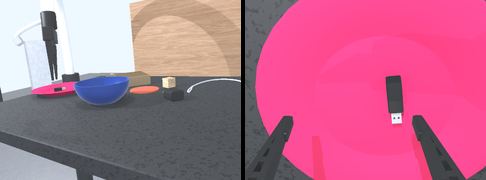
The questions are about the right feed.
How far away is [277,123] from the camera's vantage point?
201 mm

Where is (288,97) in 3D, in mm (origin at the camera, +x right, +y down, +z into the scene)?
(-63, 6, 193)

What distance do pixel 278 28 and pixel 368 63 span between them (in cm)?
7.0

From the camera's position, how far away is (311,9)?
0.15 meters

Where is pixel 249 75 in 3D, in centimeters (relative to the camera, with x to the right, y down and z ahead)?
(-9.9, -1.2, 19.9)

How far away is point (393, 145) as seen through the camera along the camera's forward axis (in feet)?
0.73

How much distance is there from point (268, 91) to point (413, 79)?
0.12 m

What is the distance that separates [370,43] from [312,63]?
0.05 meters

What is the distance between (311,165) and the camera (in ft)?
0.73

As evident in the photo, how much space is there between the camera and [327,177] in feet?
0.75

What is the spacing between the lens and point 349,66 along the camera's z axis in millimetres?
185

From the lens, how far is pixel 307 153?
219 mm

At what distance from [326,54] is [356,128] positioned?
0.07 meters

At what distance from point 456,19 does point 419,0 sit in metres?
0.03

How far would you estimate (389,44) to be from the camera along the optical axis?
175 millimetres

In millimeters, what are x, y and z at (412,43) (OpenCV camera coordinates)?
(34, -34, 174)

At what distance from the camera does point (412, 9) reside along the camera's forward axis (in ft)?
0.51
